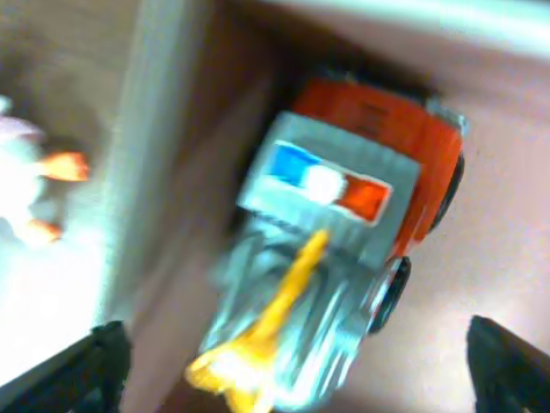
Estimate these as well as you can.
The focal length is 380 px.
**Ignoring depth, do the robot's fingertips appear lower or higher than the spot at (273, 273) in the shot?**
lower

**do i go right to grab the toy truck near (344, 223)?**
yes

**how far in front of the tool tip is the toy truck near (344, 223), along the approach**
0.016 meters

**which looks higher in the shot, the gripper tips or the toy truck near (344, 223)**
the toy truck near (344, 223)

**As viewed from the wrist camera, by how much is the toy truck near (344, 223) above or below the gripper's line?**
0.026 meters up

